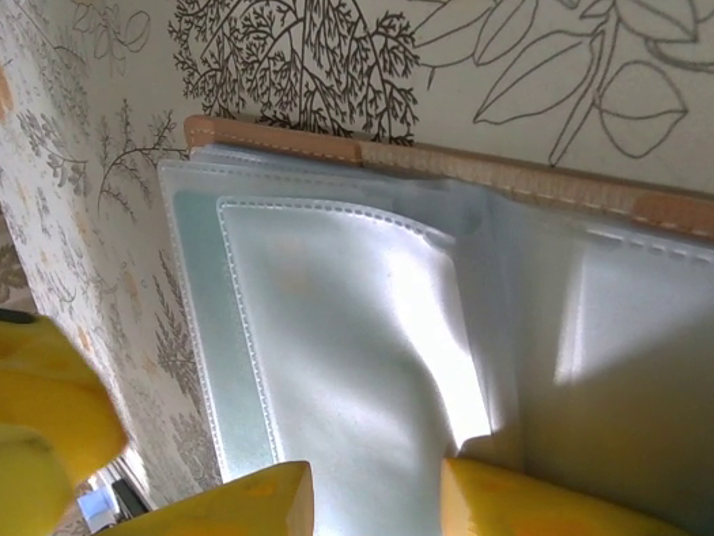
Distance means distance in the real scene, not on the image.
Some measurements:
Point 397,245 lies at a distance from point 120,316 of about 22.4 centimeters.
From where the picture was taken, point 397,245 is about 7.9 centimeters away.
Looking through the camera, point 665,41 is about 5.2 centimeters away.
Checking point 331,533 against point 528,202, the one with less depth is point 528,202.
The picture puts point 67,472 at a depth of 8.5 centimeters.
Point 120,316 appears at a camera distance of 26.4 centimeters.
